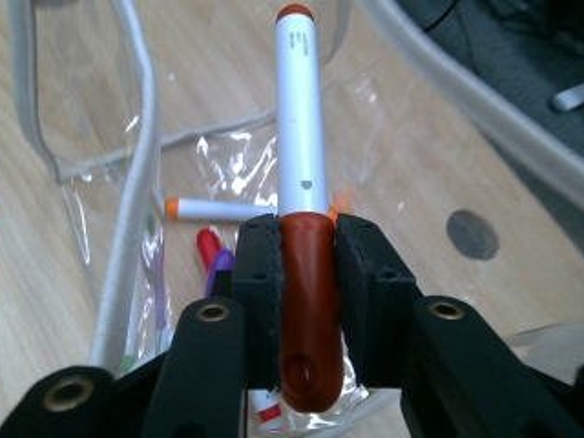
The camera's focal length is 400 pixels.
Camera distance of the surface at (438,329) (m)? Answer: Approximately 0.067m.
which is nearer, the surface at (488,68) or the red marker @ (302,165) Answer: The red marker @ (302,165) is nearer.
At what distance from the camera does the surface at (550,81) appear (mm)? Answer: Looks like 1490mm.
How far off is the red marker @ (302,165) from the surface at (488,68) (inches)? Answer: Best guess: 62.4in.
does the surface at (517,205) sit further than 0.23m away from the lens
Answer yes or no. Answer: yes
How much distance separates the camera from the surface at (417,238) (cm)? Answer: Looks like 33.5cm.
